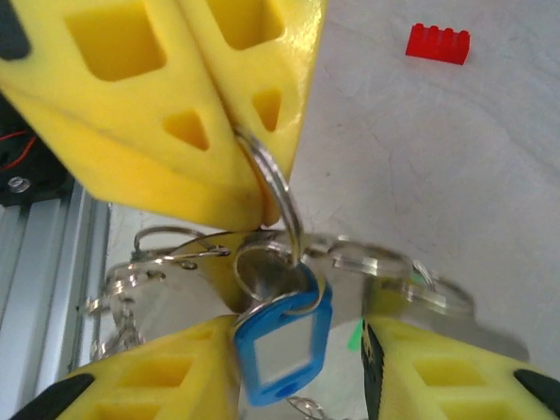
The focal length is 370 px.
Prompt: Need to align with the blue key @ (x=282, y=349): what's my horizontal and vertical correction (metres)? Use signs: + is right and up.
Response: -0.005, +0.000

